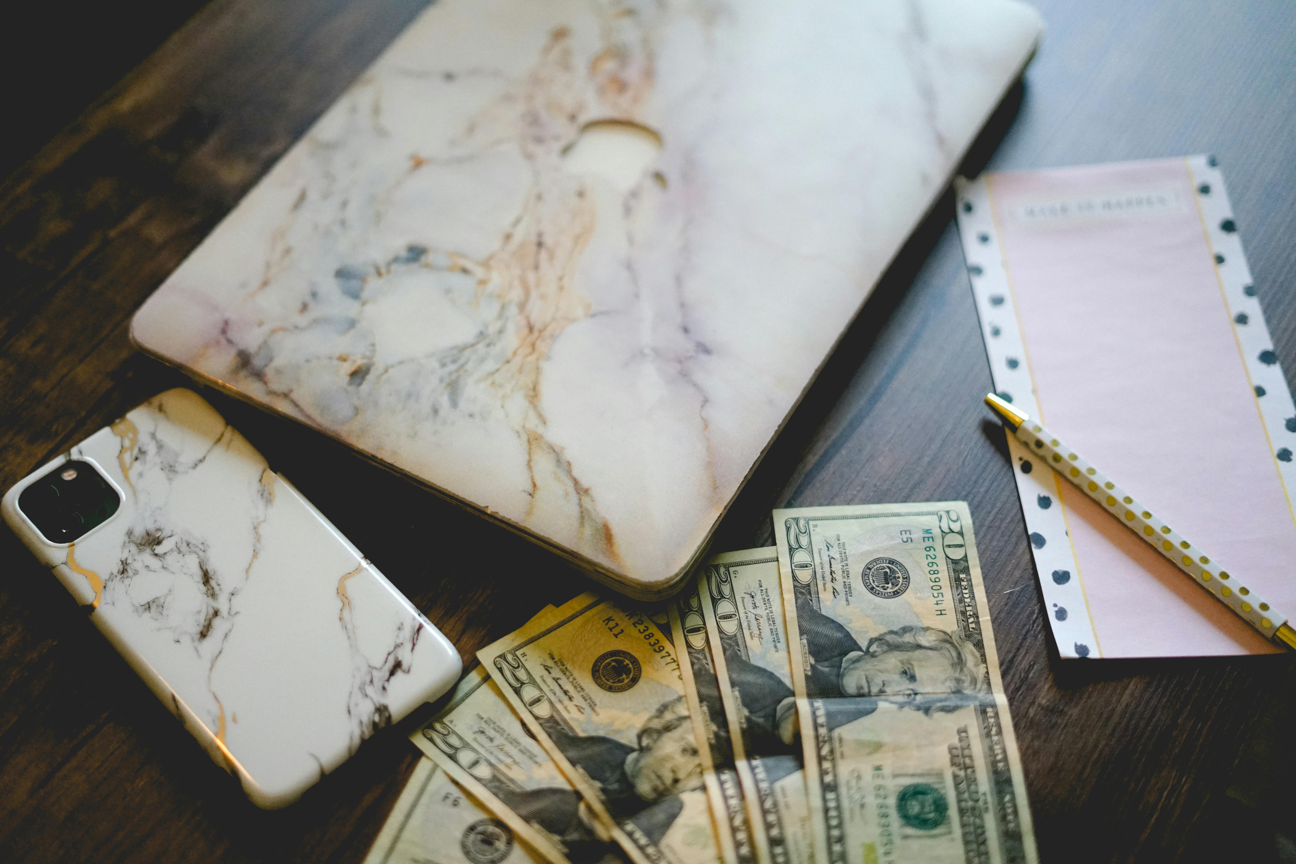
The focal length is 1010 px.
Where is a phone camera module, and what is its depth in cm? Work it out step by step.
Location: (69, 501)
Edge pixels: (23, 512), (115, 490)
Size in the image = √((115 − 23)² + (512 − 490)²) = 95 px
Actual size ≈ 3.2 cm
Distance from the camera = focal length × actual size / size in the image = 1010 × 3.2 / 95 = 34.0 cm
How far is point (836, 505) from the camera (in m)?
0.350
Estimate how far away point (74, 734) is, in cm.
32.3
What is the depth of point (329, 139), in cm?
39.6
